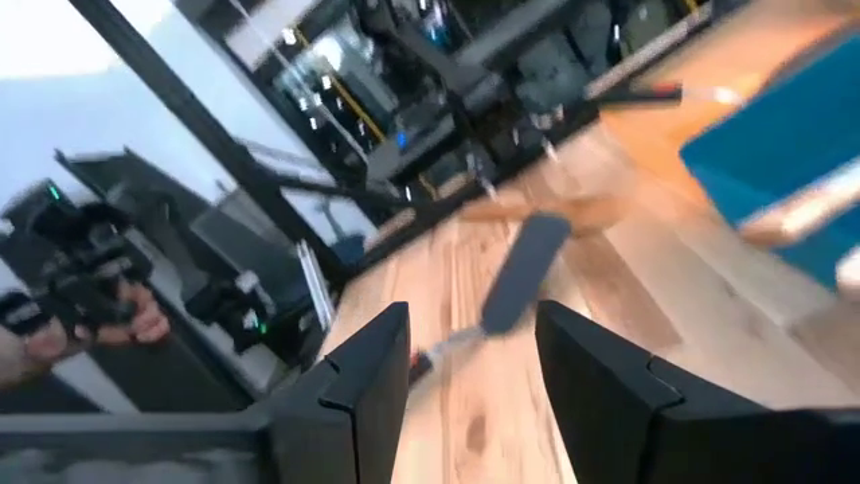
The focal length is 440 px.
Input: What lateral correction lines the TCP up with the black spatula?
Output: Maybe 8.4 cm right.
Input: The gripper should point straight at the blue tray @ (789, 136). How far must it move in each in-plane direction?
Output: 24.0 cm right and 1.7 cm up, then it's aligned.
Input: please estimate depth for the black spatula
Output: It's about 40.0 cm away.
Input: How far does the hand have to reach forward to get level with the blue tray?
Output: The blue tray: 22.3 cm.
